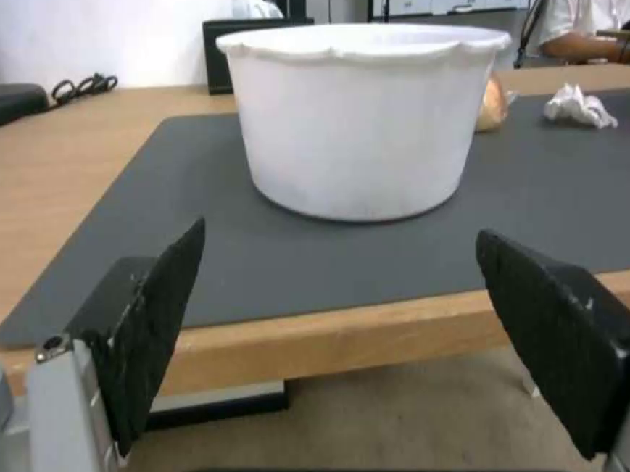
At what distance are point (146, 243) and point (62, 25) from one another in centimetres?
64.8

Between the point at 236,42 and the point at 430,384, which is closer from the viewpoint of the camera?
the point at 236,42

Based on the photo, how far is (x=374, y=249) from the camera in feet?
0.80

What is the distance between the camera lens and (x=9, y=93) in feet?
1.81

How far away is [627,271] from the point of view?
21.7 centimetres

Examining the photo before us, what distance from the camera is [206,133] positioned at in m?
0.45

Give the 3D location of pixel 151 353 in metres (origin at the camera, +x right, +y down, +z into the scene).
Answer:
(-0.043, 0.023, 0.092)

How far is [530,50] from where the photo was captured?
2.09m

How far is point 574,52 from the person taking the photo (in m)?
1.76

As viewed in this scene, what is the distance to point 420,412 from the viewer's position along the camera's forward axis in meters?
1.11

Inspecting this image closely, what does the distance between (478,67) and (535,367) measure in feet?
0.59

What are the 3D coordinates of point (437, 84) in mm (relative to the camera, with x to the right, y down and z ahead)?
(76, -70, 219)

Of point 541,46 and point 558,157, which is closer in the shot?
point 558,157

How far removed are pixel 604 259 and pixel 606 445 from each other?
0.19m

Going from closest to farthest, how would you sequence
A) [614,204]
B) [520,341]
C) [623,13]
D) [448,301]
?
[520,341]
[448,301]
[614,204]
[623,13]

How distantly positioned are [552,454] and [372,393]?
0.52 metres

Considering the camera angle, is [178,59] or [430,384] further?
[430,384]

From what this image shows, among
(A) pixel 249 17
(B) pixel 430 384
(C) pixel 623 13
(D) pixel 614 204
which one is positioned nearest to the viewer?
(D) pixel 614 204

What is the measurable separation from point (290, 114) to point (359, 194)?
0.06m

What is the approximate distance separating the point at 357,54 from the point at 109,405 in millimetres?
174

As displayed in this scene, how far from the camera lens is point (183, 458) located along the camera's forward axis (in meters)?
1.03

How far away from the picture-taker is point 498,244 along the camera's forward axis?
0.11 meters

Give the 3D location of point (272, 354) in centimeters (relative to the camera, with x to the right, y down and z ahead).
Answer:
(-2.3, 5.0, 19.9)
